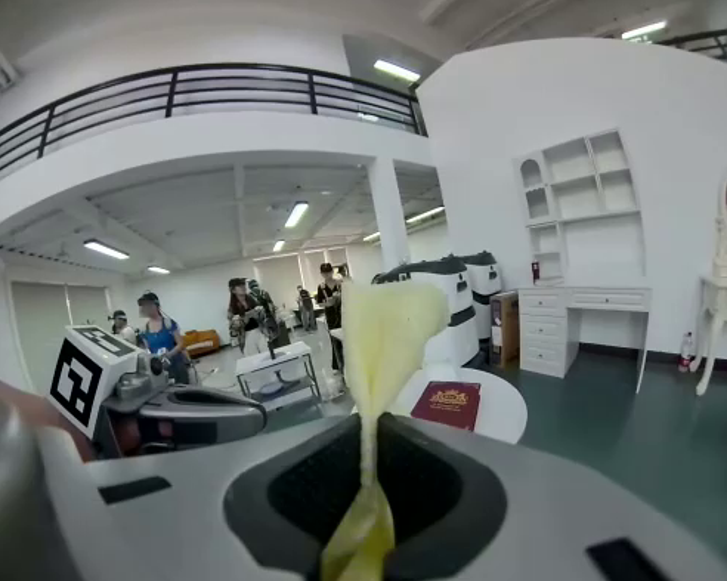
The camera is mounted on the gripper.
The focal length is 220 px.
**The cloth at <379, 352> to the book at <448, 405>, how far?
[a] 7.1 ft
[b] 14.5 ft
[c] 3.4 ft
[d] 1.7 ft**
[d]

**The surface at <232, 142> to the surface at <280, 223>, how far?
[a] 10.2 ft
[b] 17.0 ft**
[a]

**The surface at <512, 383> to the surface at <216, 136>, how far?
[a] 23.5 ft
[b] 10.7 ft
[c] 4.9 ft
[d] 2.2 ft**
[b]

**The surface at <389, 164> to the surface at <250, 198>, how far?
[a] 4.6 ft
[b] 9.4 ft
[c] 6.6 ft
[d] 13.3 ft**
[c]

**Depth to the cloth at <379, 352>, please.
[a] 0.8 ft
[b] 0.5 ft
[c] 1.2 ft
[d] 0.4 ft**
[d]

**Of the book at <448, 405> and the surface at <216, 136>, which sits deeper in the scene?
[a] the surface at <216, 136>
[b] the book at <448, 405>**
[a]

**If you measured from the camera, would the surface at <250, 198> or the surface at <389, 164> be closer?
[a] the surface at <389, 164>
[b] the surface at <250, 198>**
[a]

